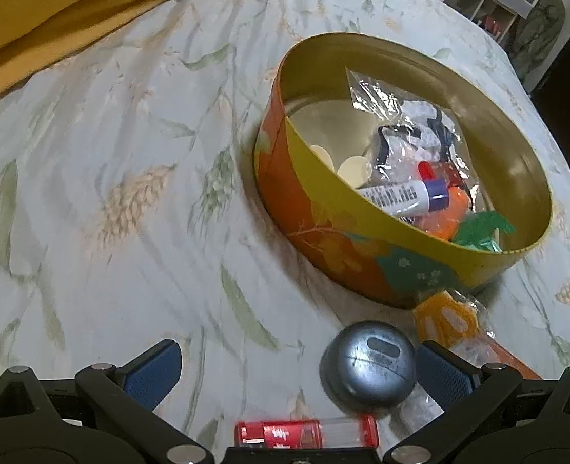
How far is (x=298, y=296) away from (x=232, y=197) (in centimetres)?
9.4

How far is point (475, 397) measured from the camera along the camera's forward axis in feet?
0.24

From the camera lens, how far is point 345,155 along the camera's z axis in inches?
14.77

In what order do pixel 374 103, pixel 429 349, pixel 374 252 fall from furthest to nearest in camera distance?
pixel 374 103 > pixel 374 252 > pixel 429 349

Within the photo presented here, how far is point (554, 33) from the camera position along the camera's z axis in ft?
7.39

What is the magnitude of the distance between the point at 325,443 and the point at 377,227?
140 millimetres

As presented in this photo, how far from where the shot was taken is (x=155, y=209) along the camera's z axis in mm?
272

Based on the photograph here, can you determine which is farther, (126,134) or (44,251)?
(126,134)

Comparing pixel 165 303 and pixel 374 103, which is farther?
pixel 374 103

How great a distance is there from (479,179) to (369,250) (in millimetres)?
252

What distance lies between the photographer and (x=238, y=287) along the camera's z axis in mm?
260

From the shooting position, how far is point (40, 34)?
325 millimetres

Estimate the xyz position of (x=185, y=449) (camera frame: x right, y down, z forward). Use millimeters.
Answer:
(-18, 39, 59)

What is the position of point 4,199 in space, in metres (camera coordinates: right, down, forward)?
(-0.213, -0.027, 0.233)

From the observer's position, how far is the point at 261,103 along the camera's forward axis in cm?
38.1

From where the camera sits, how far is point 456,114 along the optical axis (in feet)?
1.38

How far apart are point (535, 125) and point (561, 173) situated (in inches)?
6.07

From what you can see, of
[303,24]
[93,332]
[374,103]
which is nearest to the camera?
[93,332]

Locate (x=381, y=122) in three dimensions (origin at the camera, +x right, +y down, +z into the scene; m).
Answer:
(0.094, -0.108, 0.358)

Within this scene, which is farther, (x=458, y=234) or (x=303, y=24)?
(x=303, y=24)

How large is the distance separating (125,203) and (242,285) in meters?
0.11

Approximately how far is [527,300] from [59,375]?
0.41 meters

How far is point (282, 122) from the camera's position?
0.26 m
